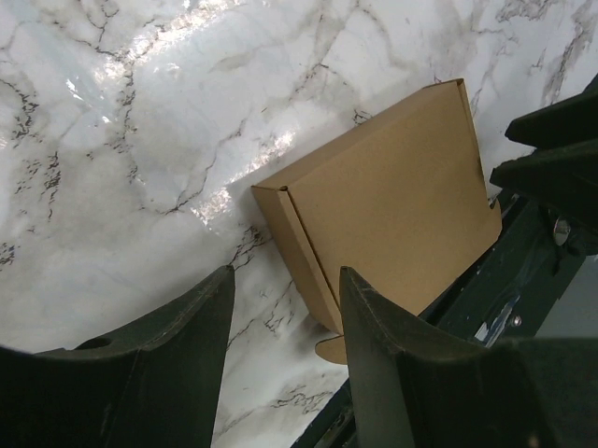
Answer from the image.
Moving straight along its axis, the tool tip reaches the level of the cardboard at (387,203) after 1.7 inches.
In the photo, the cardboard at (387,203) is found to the right of the gripper.
